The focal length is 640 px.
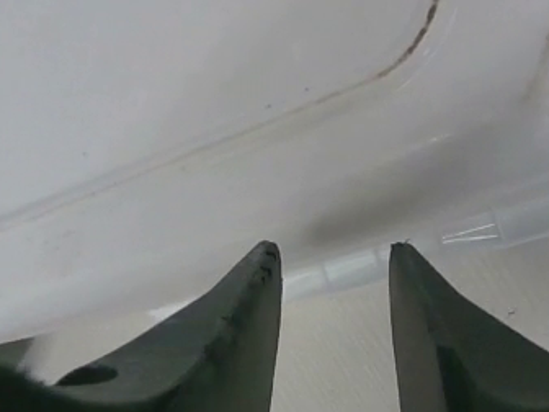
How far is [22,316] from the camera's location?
22.3 centimetres

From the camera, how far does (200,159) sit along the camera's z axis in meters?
0.18

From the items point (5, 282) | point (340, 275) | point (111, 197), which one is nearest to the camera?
point (111, 197)

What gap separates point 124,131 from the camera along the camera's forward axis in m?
0.19

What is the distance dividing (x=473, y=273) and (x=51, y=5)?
0.20 m

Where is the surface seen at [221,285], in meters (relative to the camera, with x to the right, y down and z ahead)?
(-0.009, 0.014, 0.118)

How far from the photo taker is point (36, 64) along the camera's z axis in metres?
0.21

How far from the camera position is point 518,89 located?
0.14m

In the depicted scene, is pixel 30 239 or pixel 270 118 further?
pixel 30 239

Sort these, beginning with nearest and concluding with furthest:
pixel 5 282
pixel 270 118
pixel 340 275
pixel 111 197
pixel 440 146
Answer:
1. pixel 440 146
2. pixel 270 118
3. pixel 111 197
4. pixel 5 282
5. pixel 340 275

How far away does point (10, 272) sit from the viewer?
0.22 metres

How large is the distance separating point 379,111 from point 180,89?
0.06 m

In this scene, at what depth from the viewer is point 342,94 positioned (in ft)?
0.52

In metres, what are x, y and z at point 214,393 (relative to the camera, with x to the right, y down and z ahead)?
(-0.007, 0.023, 0.079)

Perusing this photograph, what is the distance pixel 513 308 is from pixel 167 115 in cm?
18.2

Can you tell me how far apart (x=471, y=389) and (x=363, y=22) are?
0.359 ft

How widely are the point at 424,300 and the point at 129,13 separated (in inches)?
5.12

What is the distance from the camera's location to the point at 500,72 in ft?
0.45

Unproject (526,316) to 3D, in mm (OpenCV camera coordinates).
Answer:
(113, 50, 276)

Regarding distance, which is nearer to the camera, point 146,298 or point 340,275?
point 146,298

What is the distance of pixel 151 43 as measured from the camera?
0.19 m

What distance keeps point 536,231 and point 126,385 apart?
0.785ft
